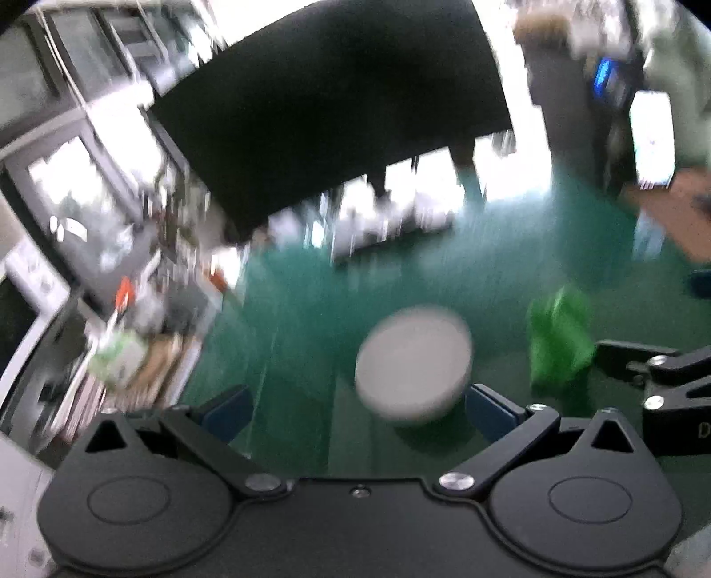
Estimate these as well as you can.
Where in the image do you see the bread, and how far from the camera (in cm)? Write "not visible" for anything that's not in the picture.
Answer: not visible
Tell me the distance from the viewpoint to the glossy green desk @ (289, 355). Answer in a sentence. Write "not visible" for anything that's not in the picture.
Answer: From the viewpoint of this photo, the glossy green desk @ (289, 355) is 46.9 centimeters away.
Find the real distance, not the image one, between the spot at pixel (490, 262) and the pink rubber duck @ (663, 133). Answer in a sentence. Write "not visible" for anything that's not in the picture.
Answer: not visible
